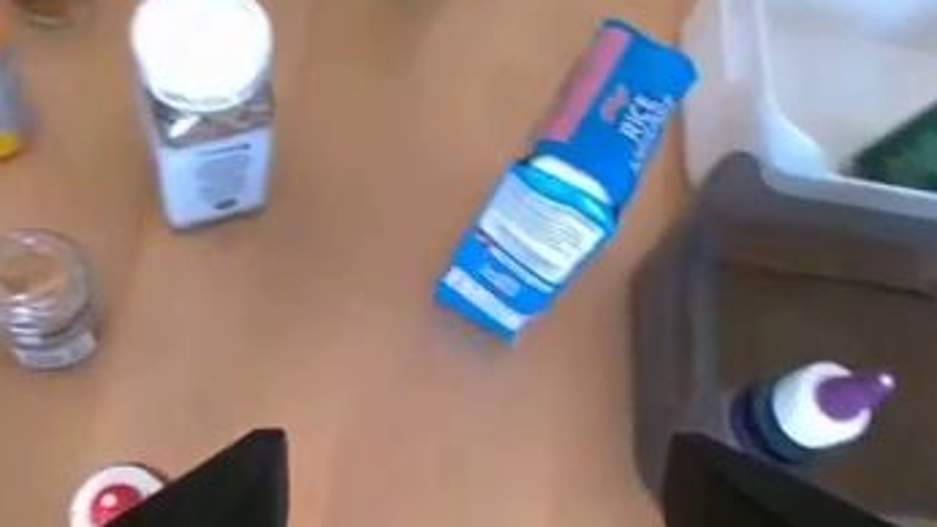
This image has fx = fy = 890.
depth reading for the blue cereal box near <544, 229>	29.5 centimetres
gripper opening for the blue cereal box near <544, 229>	3.4 centimetres
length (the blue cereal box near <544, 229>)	13.1 centimetres
